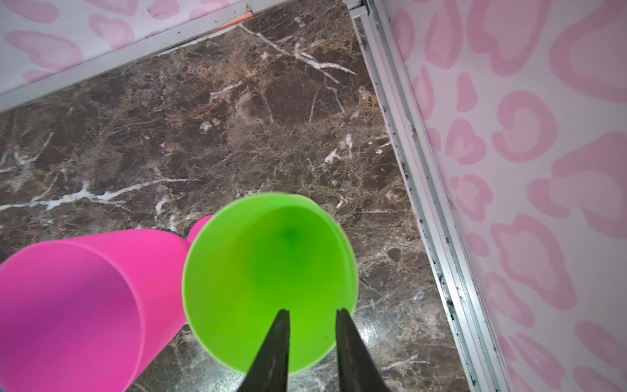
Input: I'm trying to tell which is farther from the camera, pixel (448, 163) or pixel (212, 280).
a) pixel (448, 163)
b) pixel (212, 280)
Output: a)
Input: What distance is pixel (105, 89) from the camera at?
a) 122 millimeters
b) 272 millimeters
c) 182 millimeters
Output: b)
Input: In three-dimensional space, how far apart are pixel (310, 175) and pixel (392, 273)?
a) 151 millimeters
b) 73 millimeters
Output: a)
